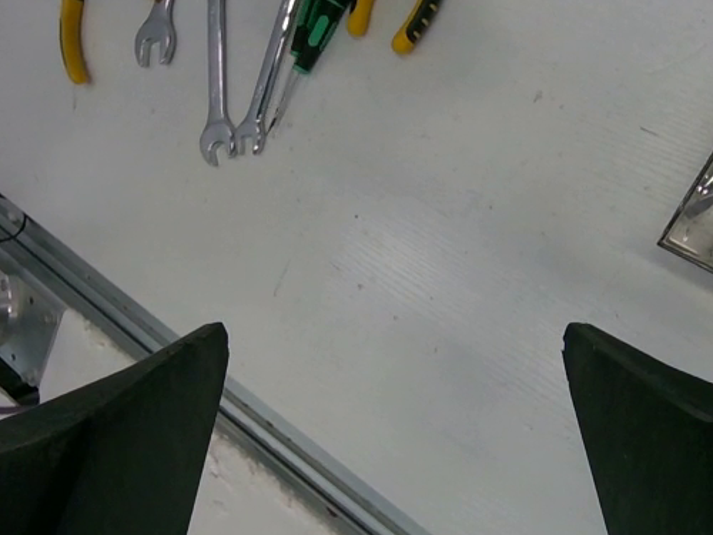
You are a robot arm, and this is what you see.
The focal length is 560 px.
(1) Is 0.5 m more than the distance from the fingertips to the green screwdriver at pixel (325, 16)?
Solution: Yes.
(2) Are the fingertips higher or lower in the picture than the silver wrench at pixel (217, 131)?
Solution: Lower.
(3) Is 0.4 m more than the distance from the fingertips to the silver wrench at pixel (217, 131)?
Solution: Yes.
